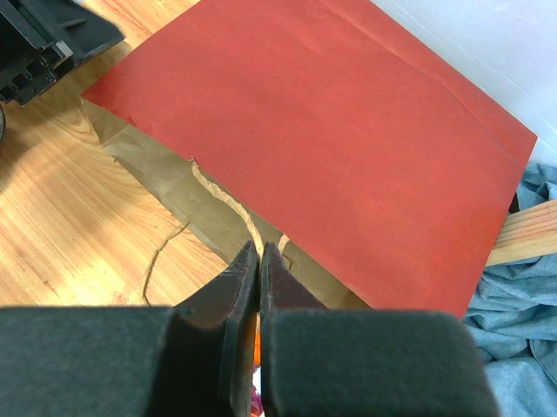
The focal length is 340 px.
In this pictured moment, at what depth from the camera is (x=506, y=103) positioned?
1.188 feet

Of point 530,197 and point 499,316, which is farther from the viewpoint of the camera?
point 530,197

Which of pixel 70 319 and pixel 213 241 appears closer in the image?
pixel 70 319

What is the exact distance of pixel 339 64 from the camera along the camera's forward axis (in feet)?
1.031

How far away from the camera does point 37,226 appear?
32.4cm

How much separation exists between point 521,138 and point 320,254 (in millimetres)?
247

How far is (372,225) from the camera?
0.835ft

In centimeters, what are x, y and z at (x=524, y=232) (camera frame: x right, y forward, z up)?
(18.3, 24.7, -1.9)

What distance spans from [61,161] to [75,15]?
154 millimetres

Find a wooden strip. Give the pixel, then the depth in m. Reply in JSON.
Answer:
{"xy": [526, 229], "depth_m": 0.246}

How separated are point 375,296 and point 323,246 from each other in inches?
1.98

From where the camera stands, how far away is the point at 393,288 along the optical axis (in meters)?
0.241

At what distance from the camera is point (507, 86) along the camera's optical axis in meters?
0.351

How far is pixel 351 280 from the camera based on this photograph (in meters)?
0.236

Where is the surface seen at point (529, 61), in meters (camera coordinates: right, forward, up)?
(0.245, 0.324, 0.141)

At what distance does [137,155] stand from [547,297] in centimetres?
40.1

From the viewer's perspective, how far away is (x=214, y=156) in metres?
0.246

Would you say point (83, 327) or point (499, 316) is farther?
point (499, 316)
